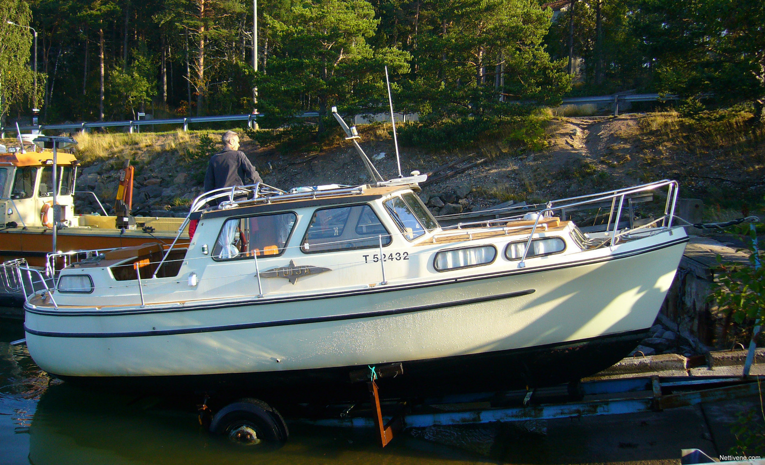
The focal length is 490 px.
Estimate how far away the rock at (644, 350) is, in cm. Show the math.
Opposite edges: (629, 354), (656, 352)
True size ≈ 34.0 cm
Size in pixels = √((656 - 629)² + (354 - 352)²) = 27 px
Depth = focal length × true size / size in pixels = 490 × 34.0 / 27 = 617.0 cm
